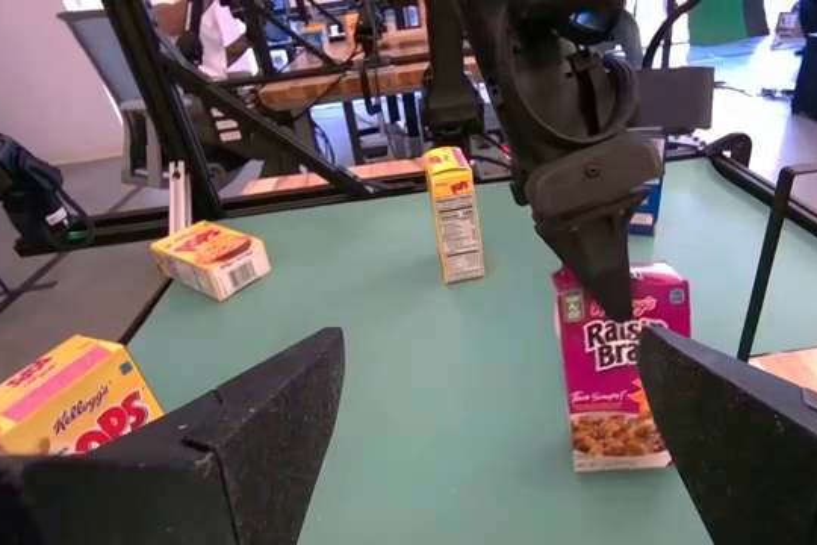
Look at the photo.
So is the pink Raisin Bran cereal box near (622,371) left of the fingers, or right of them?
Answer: right
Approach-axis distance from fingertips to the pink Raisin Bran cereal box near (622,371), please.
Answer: 13.9 centimeters
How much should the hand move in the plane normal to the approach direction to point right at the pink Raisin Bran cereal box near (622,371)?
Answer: right 8.0 centimeters and down 9.1 centimeters
